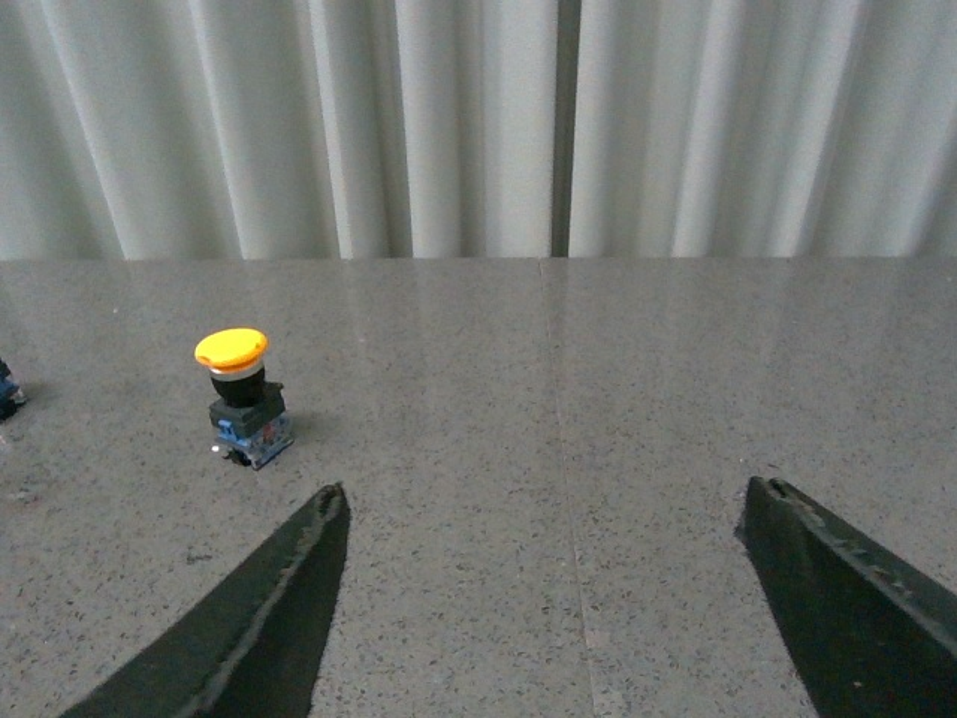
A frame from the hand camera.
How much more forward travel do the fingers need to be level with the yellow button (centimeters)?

20.6 cm

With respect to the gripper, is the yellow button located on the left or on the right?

left

